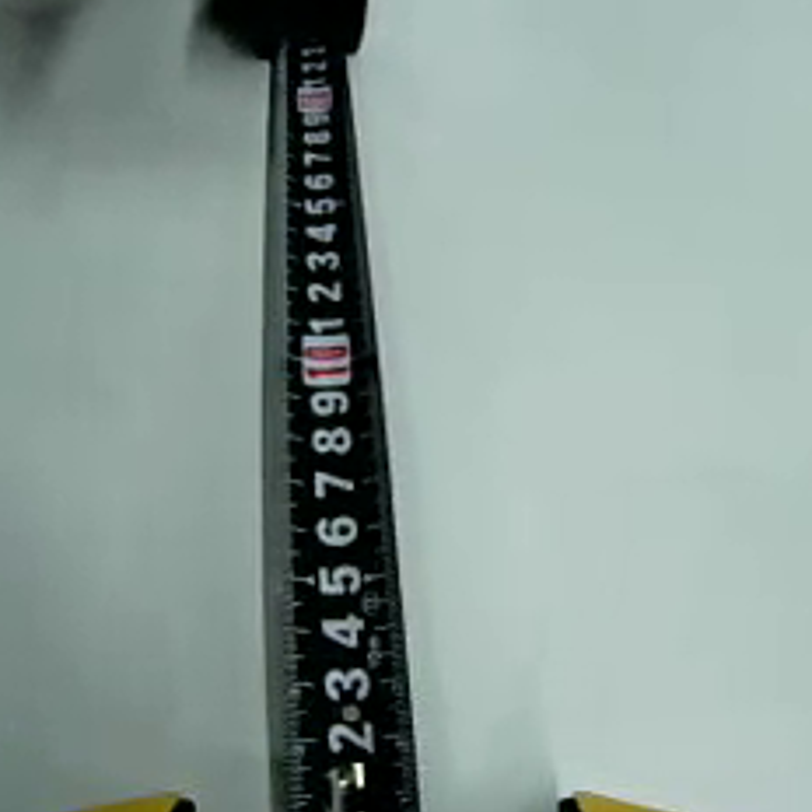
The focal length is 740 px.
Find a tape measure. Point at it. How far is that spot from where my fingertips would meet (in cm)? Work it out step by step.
Where the fingertips would meet: pixel (396, 776), depth ≈ 12.5 cm
Tape measure: pixel (348, 789), depth ≈ 11.6 cm
Ahead = object depth − fingertip depth = 11.6 − 12.5 = -0.9 cm
Right of the fingertips ≈ -0.8 cm
Down from the fingertips ≈ -0.2 cm
Straight-line distance = √(ahead² + right² + down²) = √((-0.9)² + (-0.8)² + (-0.2)²) = 1.2 cm
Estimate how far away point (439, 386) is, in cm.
16.9
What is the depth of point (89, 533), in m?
0.154
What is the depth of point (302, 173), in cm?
18.8
